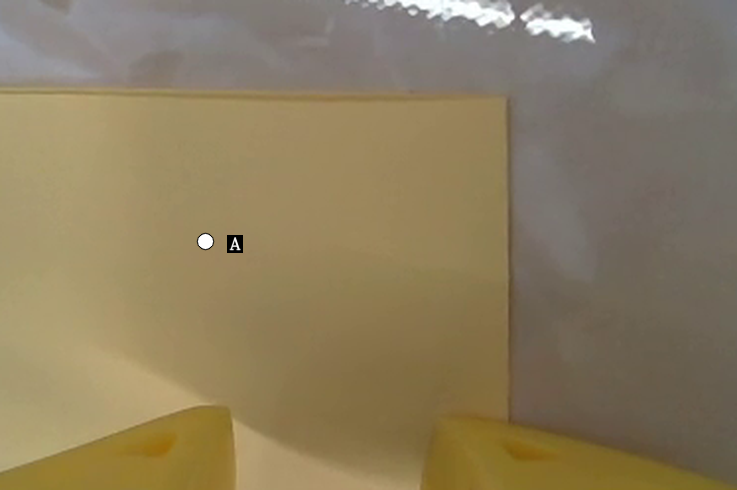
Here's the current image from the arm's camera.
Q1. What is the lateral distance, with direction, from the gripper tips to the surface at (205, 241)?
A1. 18 millimeters left

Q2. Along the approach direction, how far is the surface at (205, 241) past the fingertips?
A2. 15 millimeters

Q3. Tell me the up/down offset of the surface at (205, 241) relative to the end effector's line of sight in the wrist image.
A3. 19 millimeters up

